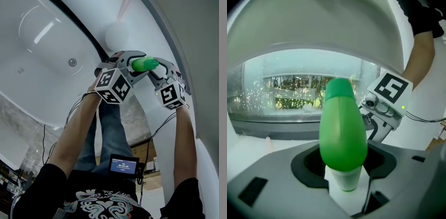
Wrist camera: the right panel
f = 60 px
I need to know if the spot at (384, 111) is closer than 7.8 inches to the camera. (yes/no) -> yes
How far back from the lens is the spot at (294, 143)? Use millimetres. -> The distance between the lens and the spot at (294, 143) is 232 millimetres.
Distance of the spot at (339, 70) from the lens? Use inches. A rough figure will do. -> The depth of the spot at (339, 70) is 18 inches.
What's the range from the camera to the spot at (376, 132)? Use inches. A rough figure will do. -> From the viewpoint of this photo, the spot at (376, 132) is 4 inches away.
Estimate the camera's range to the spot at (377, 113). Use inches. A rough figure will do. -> Along the camera's viewing axis, the spot at (377, 113) is 5 inches out.
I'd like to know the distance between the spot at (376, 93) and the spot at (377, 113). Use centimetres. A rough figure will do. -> Straight-line distance, the spot at (376, 93) to the spot at (377, 113): 4 centimetres.
